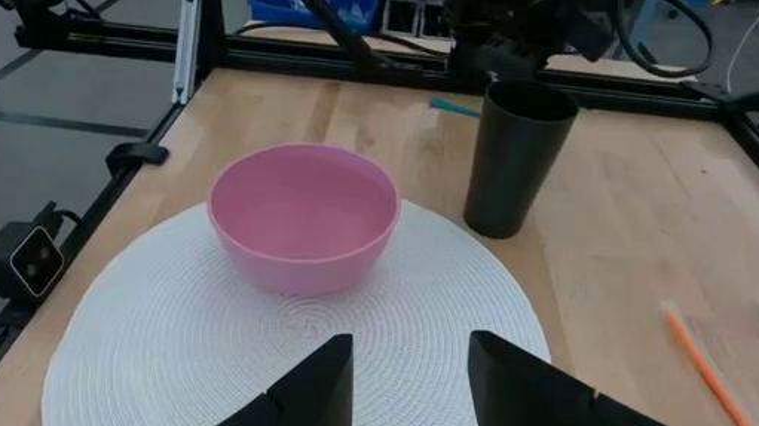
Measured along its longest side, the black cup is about 14.2 centimeters.
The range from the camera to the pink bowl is 44.0 centimeters.
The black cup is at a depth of 40.1 centimeters.
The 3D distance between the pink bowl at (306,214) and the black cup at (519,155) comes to 19.2 centimeters.
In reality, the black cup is 6.9 centimeters wide.
